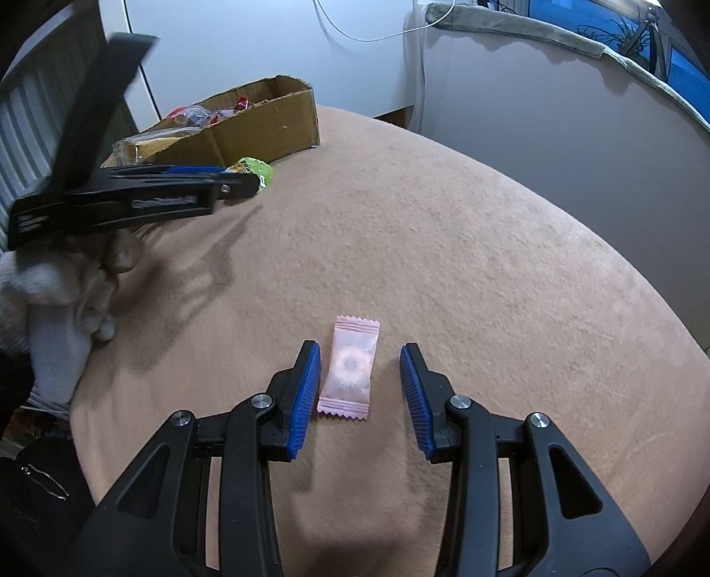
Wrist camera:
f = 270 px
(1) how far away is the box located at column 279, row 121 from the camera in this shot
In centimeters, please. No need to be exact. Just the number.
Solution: 21
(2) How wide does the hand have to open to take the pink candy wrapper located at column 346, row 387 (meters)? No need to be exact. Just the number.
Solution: 0.02
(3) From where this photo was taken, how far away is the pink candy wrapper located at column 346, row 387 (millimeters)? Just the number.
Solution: 115
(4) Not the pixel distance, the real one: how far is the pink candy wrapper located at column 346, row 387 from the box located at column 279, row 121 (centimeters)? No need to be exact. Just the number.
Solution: 23
